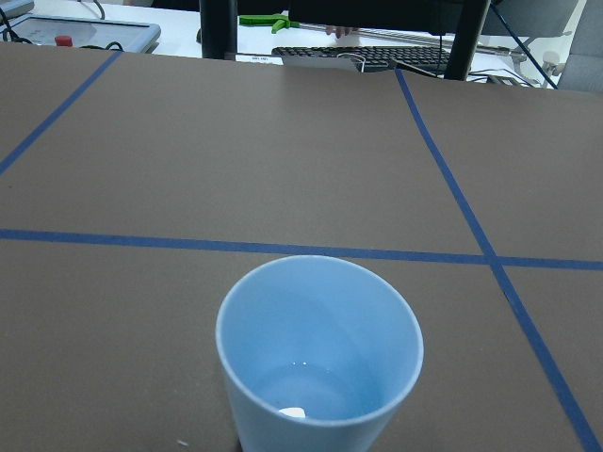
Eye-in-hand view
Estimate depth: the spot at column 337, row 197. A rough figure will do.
approximately 0.38 m
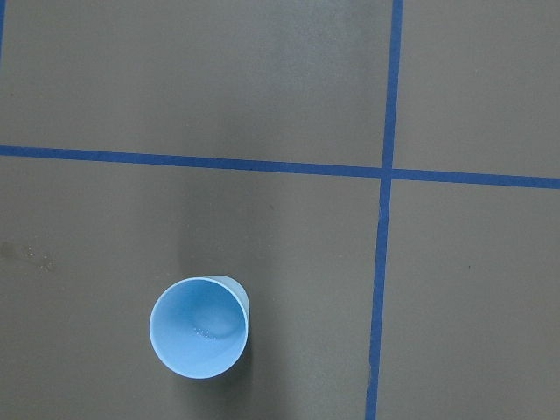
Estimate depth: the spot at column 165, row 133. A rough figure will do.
approximately 0.40 m
